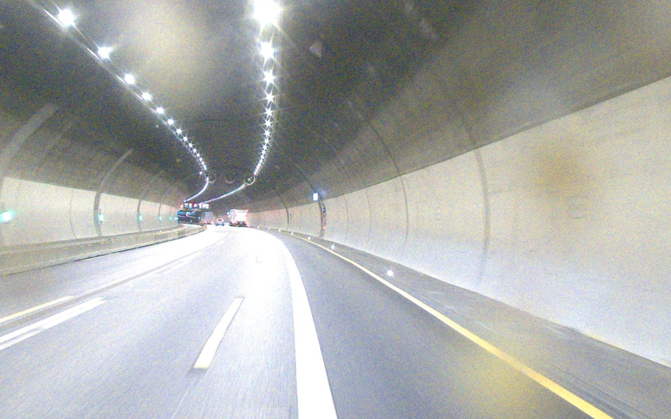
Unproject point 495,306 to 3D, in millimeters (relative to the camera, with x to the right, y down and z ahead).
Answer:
(2792, 1618, 12946)

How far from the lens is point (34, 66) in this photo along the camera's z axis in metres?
26.5

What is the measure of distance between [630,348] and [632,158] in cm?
225

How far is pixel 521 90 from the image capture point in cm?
1228

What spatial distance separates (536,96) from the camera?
11848mm

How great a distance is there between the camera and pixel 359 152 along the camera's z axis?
106 feet

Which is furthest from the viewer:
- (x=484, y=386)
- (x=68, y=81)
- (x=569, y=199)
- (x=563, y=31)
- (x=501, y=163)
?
(x=68, y=81)

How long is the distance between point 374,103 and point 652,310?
15.5 meters

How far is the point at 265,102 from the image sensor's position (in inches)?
1552

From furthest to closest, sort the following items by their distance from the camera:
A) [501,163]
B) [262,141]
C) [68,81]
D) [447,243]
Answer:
[262,141], [68,81], [447,243], [501,163]

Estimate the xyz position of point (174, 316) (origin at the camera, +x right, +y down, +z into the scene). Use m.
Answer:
(-2.53, 1.60, 11.54)

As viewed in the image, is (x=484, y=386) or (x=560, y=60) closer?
(x=484, y=386)

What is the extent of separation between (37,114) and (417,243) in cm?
1753

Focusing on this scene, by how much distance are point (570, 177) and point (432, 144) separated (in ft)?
28.6

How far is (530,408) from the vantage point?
20.4 feet

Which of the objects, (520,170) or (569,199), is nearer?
(569,199)

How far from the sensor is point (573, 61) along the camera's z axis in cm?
1007

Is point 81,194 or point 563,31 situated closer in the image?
point 563,31

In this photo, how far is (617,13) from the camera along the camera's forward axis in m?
8.53

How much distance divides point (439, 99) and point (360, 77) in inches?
223

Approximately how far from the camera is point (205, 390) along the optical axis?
6.59m

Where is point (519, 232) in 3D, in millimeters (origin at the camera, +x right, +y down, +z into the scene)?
(3471, 418, 14020)

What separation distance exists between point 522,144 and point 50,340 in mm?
8459
